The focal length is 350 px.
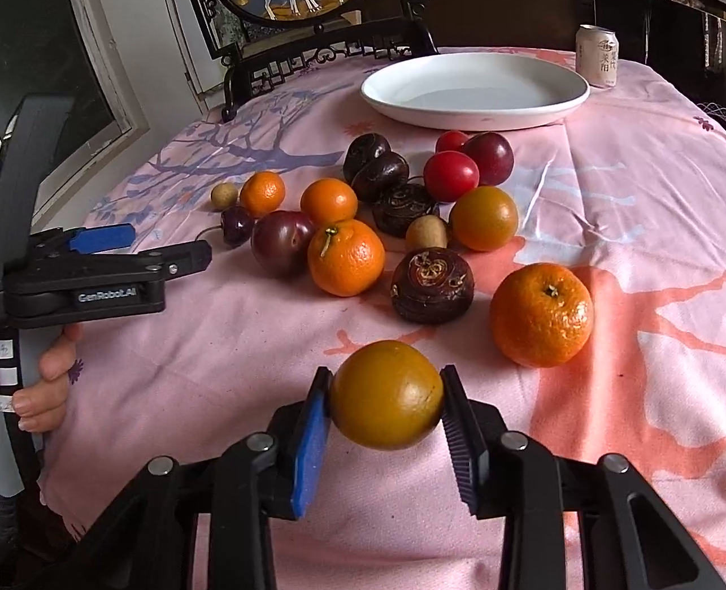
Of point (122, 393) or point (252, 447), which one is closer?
point (252, 447)

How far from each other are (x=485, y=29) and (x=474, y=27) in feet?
0.13

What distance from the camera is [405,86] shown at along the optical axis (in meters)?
0.39

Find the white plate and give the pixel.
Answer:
(563,100)

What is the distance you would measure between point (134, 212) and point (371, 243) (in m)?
0.36

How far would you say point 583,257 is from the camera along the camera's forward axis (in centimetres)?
16.4

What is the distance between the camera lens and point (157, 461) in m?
0.07

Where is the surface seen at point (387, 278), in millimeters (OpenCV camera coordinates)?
(14, -9, 191)

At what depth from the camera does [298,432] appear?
8.1cm

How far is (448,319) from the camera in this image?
0.16 m

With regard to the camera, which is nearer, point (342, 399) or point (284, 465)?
point (284, 465)

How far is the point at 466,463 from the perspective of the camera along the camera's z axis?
73 millimetres

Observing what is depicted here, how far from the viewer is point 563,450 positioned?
0.11 meters

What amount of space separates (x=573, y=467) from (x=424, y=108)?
0.28 metres

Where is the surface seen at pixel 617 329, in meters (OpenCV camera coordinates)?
(0.120, 0.017, 0.132)

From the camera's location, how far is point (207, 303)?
21.2 cm

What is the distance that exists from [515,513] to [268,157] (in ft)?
1.22

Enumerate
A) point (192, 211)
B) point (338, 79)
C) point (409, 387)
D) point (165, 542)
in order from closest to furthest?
1. point (165, 542)
2. point (409, 387)
3. point (192, 211)
4. point (338, 79)
